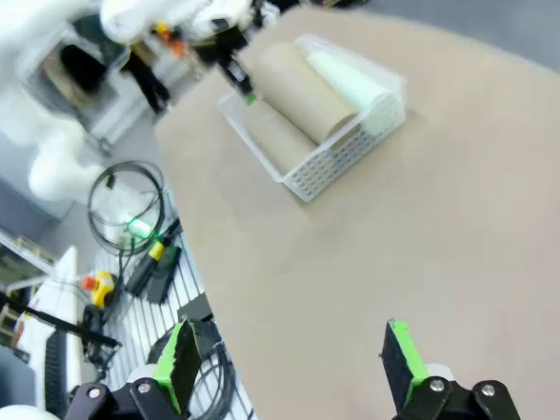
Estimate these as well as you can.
For this image, is the camera closer to the spot at column 558, row 50 or not, when compared with the spot at column 80, row 419? (Y/N)
Answer:
N
What distance separates the spot at column 309, row 179 from the camera? Reply in plain English.
Answer:
The spot at column 309, row 179 sits about 447 millimetres away.
Of the spot at column 402, row 36 and the spot at column 374, row 201, which has the smaller depth? Reply in plain English.
Answer:
The spot at column 374, row 201 is nearer the lens.
